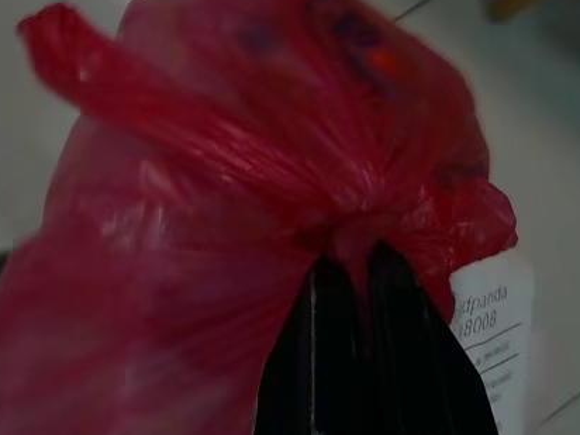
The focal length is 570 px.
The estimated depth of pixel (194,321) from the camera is 0.124 m.
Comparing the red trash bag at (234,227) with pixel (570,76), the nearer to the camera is the red trash bag at (234,227).
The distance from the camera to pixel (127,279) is 0.130 m.
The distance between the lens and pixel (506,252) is 0.141 m.
